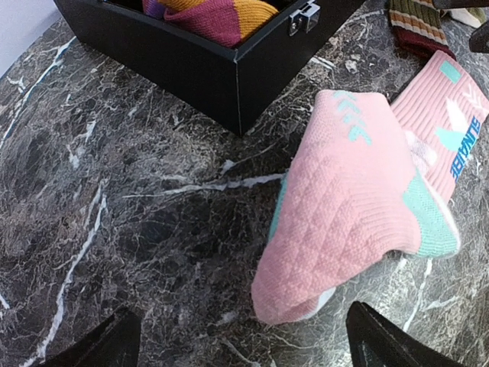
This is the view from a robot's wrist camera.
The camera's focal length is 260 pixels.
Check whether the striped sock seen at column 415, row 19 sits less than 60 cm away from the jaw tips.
Yes.
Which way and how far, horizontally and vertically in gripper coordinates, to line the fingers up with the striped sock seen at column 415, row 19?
Right: 20.5 cm / up: 17.7 cm.
